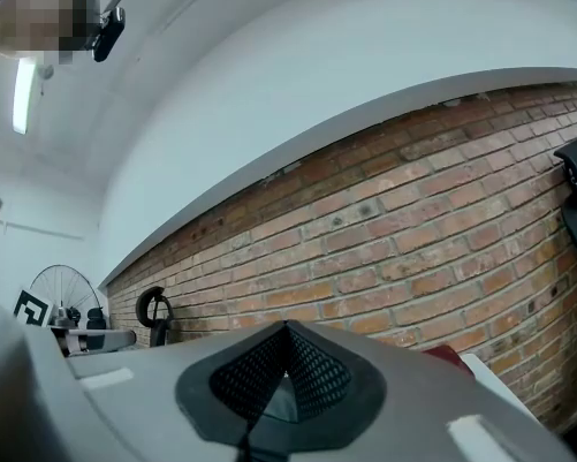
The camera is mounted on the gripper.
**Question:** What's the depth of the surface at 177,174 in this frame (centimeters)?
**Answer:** 68.4 centimeters

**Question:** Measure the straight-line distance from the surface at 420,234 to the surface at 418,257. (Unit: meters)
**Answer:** 0.059 meters

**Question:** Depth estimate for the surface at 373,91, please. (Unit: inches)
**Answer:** 13.9 inches

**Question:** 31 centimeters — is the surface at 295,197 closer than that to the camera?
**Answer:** no

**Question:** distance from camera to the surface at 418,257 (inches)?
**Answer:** 14.6 inches

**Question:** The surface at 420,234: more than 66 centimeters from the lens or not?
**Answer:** no

